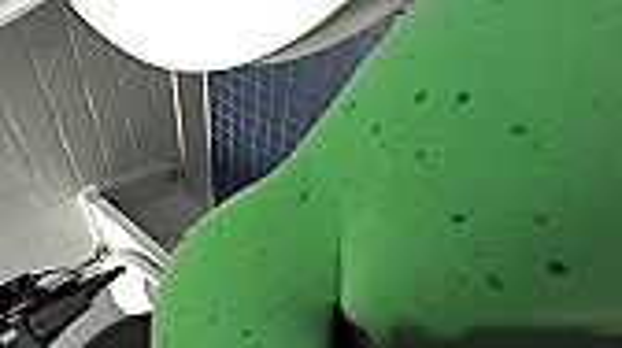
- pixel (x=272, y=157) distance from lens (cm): 96.1
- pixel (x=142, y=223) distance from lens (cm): 96.3
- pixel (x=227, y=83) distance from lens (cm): 93.6
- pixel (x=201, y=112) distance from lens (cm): 105.4
